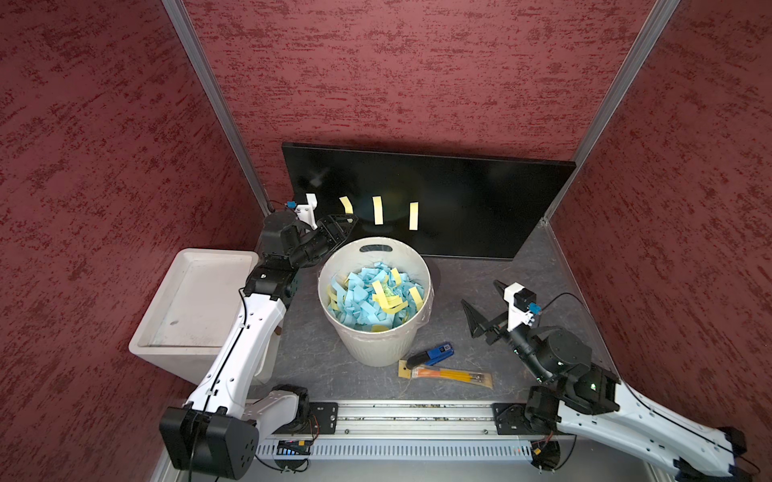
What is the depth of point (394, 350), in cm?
72.2
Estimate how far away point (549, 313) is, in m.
0.951
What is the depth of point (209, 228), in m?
0.877
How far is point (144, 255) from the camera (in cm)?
65.1
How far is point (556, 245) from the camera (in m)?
1.198
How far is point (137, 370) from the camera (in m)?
0.633
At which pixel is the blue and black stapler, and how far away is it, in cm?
(433, 356), 86.6 cm
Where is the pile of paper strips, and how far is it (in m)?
(378, 297), 0.715 m
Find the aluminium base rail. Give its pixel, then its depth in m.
(448, 419), 0.766 m
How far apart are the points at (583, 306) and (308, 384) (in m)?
0.943
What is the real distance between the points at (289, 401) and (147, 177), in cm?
59.0
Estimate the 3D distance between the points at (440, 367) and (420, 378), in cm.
6.7
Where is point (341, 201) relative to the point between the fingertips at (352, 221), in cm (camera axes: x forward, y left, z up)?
-0.8, 2.6, 4.7
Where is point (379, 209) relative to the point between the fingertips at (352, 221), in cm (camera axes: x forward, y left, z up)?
0.0, -6.5, 2.7
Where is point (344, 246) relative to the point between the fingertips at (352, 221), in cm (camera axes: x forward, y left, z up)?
3.0, 2.5, -6.2
